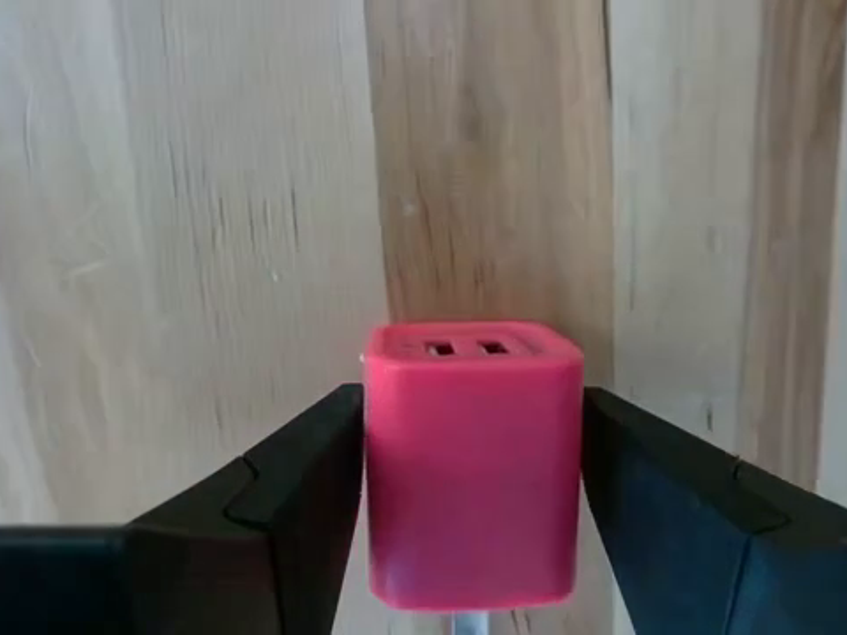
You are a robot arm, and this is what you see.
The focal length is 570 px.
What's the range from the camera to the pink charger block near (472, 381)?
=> 8.1 cm
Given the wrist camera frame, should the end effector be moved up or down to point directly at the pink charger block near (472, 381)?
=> up
